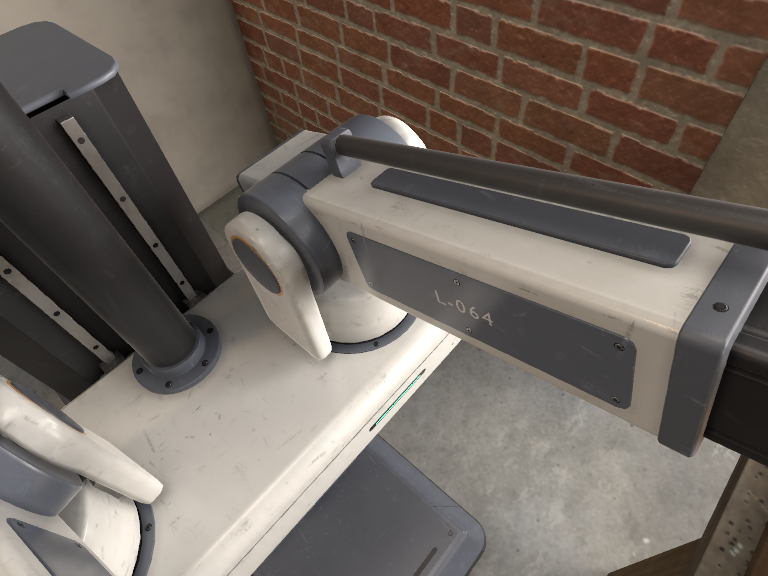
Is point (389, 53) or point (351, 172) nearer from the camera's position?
point (351, 172)

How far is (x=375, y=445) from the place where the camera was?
4.060 feet

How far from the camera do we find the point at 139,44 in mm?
1651

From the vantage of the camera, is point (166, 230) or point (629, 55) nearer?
point (166, 230)

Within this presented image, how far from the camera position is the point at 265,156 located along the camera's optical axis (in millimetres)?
420

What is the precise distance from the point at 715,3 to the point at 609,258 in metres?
0.808

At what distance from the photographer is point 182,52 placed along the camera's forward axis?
1774 millimetres

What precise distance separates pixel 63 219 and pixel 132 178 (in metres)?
0.119

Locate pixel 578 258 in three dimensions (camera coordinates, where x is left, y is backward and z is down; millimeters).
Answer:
(-92, -223, -14)

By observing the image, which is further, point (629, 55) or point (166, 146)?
point (166, 146)

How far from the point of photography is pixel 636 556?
48.90 inches

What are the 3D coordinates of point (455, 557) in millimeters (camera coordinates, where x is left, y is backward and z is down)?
(-162, -1068, 610)

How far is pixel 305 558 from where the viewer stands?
107.6cm

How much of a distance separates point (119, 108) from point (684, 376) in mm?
436

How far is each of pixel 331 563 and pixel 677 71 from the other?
121.9 cm

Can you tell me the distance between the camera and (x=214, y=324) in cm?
50.4

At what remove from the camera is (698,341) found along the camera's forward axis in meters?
0.176

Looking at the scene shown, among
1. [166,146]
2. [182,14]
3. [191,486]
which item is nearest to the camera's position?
[191,486]

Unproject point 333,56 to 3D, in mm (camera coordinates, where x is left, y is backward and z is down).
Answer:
(167, -1560, -765)

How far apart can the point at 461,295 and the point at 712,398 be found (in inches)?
4.98

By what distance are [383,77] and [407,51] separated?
0.512 feet

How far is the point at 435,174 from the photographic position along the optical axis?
0.277 m

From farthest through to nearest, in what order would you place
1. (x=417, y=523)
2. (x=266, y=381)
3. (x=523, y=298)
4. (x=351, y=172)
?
(x=417, y=523) → (x=266, y=381) → (x=351, y=172) → (x=523, y=298)
